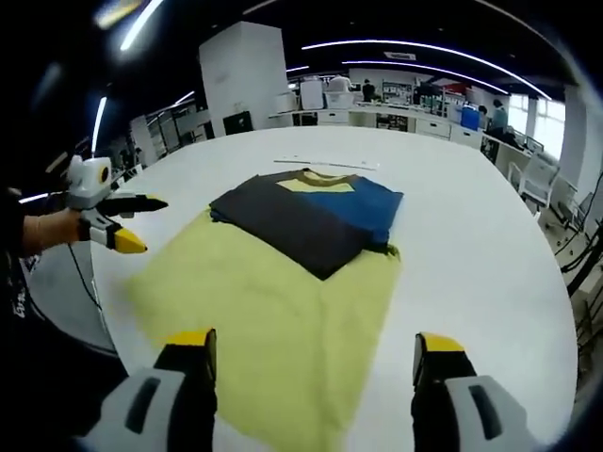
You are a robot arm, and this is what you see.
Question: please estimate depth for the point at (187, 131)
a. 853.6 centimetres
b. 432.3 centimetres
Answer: b

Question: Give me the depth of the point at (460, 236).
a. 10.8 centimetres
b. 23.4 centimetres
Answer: b

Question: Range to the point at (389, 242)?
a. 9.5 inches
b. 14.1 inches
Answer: a

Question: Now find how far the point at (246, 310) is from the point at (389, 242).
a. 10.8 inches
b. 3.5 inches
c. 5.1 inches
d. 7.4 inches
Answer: d

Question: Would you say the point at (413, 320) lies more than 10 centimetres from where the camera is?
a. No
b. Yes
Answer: b

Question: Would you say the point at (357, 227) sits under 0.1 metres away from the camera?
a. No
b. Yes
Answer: a

